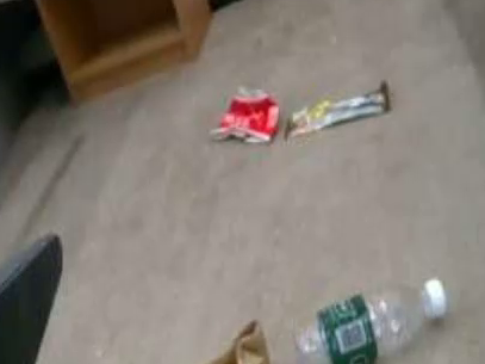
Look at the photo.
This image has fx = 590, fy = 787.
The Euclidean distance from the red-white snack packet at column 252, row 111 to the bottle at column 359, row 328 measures 62.8 cm.
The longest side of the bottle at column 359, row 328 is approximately 18.0 cm.
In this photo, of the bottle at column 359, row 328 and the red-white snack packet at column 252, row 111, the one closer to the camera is the bottle.
